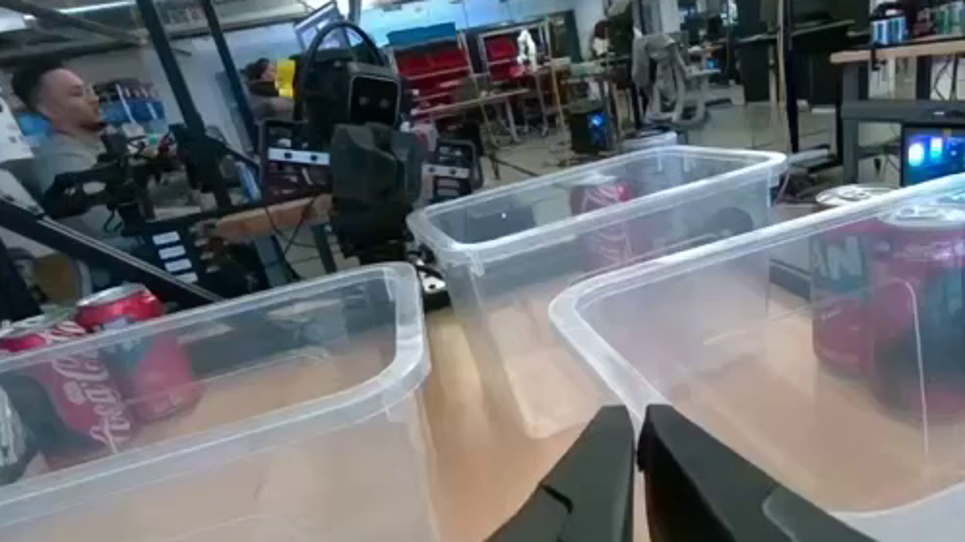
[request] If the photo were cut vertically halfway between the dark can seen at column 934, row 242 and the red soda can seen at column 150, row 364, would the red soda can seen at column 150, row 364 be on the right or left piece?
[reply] Left.
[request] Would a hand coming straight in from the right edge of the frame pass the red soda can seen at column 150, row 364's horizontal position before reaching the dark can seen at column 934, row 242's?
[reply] No.
